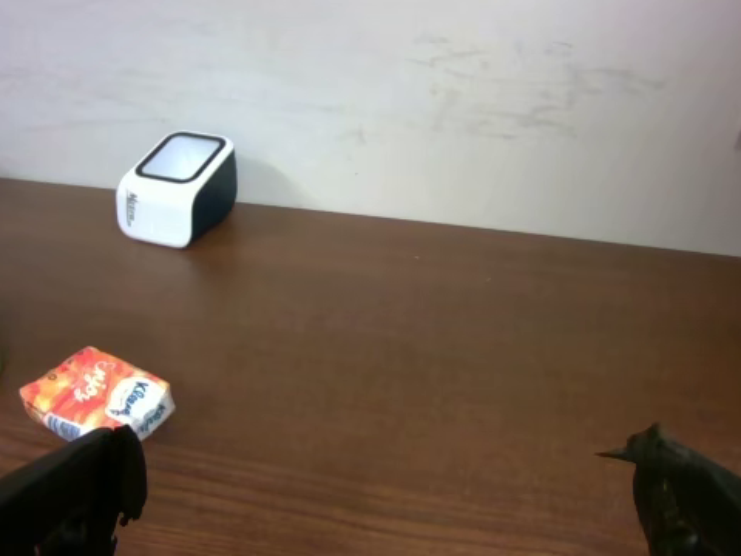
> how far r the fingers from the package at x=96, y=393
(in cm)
26 centimetres.
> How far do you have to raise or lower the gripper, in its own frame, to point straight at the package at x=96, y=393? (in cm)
Down 12 centimetres.
